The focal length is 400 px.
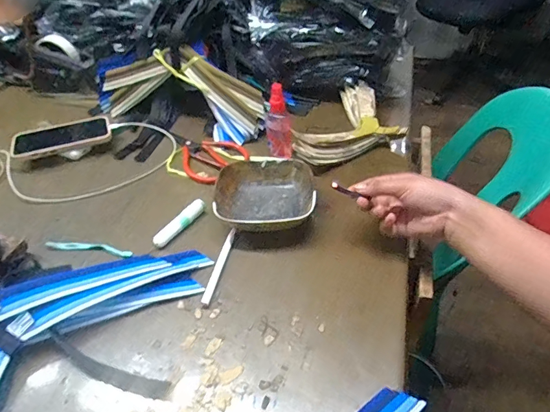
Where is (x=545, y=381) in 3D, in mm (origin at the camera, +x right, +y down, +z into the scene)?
(696, 451, 1032)

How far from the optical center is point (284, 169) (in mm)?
570

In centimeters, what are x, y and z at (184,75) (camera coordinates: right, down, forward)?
(-15.1, -22.0, 68.0)

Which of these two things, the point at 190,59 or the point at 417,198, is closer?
the point at 417,198

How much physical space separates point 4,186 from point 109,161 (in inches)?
5.99

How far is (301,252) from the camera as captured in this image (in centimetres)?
49.8

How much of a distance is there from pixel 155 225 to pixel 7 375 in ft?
0.75

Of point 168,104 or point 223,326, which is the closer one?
point 223,326

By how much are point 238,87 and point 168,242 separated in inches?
11.66

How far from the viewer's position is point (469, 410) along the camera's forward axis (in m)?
1.04

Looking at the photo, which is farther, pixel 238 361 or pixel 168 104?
pixel 168 104

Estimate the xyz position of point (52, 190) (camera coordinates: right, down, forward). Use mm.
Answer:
(-335, -23, 609)

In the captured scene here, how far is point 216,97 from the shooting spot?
67.0 centimetres

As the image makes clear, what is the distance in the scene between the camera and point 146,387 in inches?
14.67

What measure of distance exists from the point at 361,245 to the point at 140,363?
0.911ft

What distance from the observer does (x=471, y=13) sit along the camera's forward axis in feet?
7.49

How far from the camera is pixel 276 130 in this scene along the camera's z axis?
2.004ft

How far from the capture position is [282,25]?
68.8cm

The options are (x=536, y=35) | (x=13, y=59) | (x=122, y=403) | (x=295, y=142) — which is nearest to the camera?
(x=122, y=403)

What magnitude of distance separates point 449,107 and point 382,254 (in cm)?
197.5

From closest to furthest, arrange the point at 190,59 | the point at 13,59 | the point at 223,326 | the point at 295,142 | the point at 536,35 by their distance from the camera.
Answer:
1. the point at 223,326
2. the point at 295,142
3. the point at 190,59
4. the point at 13,59
5. the point at 536,35

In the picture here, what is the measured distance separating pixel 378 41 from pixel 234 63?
25.7 centimetres

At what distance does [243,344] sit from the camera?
0.40m
